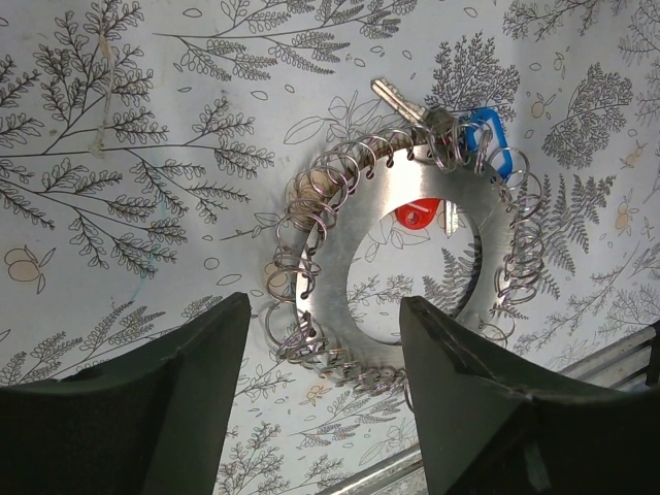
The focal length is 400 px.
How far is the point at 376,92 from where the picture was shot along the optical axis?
183 millimetres

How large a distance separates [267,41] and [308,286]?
109 mm

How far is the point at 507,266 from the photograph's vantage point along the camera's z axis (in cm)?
24.8

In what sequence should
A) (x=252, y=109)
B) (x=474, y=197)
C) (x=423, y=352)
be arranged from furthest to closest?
(x=474, y=197) > (x=252, y=109) > (x=423, y=352)

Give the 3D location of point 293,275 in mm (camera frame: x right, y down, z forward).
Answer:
(-19, 11, 195)

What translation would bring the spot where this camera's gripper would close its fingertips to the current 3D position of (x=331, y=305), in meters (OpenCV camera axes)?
(0.003, 0.009, 0.058)

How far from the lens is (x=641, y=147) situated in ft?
0.872

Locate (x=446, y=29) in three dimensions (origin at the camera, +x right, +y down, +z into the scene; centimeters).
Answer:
(5.4, -10.6, 18.8)

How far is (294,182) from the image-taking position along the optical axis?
18.2 centimetres

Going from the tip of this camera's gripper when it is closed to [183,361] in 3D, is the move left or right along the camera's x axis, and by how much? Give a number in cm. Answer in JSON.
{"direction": "left", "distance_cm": 2.8}

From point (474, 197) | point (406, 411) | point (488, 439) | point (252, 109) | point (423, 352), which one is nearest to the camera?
point (488, 439)

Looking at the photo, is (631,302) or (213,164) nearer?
(213,164)

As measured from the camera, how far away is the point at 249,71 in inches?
6.34

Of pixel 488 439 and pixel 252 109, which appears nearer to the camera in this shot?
pixel 488 439

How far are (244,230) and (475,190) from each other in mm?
124

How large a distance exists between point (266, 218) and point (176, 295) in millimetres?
52

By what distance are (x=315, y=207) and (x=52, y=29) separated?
4.56 inches

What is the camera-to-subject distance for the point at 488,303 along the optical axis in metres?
0.251

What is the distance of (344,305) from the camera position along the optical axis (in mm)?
210

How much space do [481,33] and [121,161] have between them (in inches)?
6.94

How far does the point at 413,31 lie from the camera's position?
0.182 meters

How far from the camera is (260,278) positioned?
189mm

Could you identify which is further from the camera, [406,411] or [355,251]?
[406,411]

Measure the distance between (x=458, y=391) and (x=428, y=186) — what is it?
0.135 m

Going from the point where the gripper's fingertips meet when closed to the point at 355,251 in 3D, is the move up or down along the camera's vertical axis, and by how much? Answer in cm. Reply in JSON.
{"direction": "up", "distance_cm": 2.0}

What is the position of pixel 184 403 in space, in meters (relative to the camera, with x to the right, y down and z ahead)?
(-0.032, 0.033, 0.086)

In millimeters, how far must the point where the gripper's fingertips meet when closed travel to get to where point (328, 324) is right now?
63
